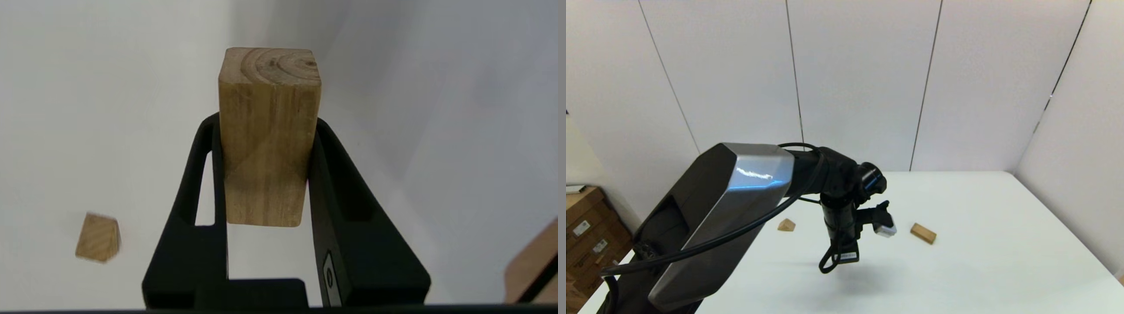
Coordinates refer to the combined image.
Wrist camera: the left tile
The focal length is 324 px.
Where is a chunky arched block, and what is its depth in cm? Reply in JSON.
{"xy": [268, 138], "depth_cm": 10.1}
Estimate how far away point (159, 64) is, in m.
0.171
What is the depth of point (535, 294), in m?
0.238
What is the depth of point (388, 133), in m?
0.177
